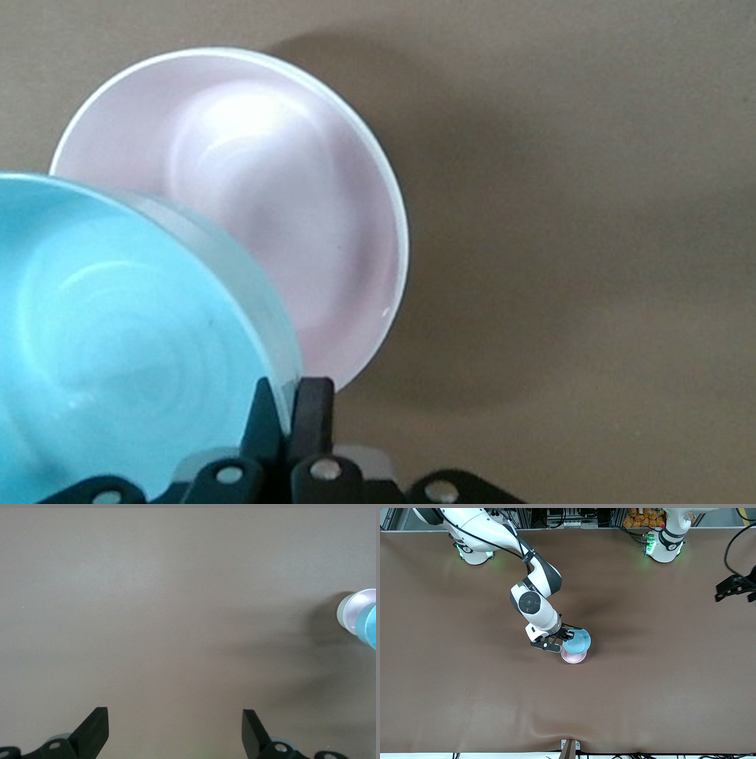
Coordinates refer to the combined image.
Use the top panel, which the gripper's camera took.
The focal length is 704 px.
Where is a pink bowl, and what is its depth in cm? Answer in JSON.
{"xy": [256, 194], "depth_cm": 26.0}
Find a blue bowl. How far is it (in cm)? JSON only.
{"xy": [30, 359], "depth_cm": 18.3}
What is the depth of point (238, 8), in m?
0.263
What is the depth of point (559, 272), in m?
0.251
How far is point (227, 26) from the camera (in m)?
0.266
